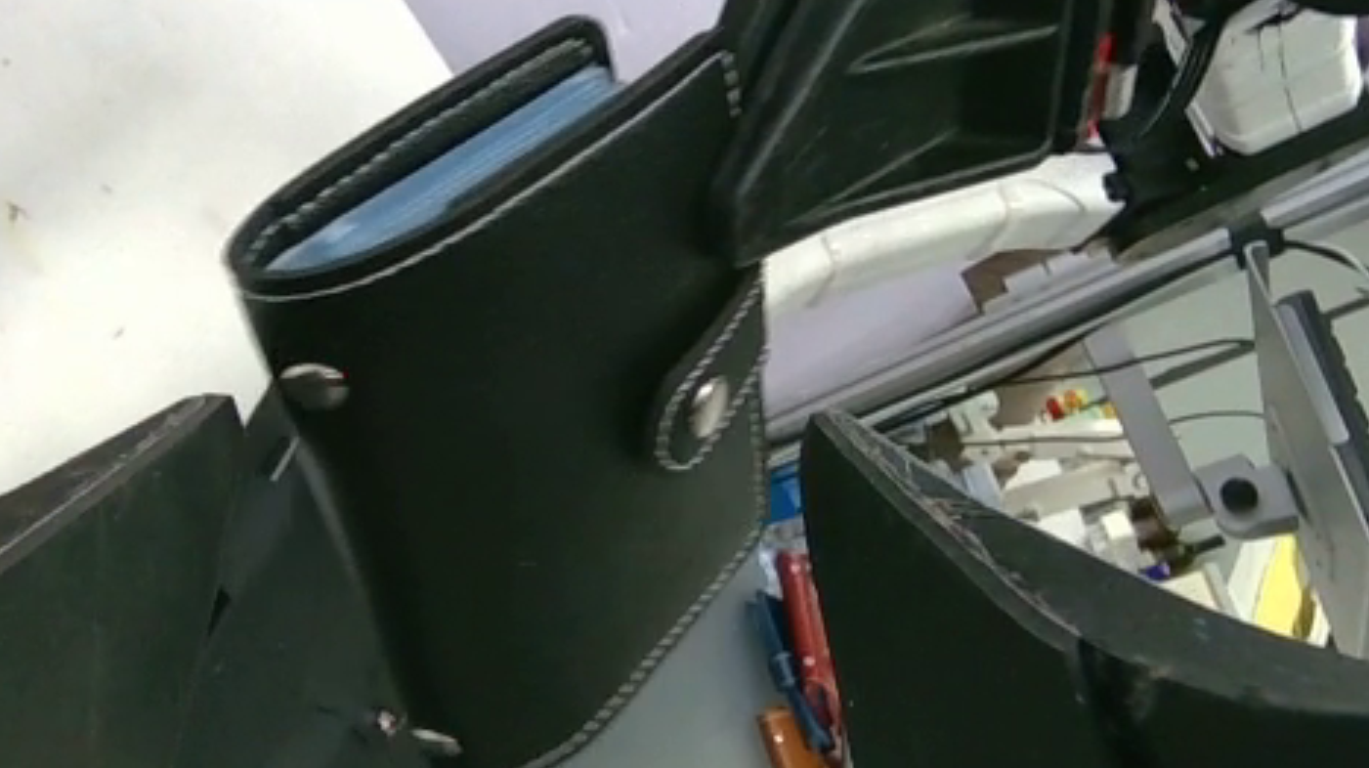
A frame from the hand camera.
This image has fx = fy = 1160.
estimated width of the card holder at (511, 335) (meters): 0.073
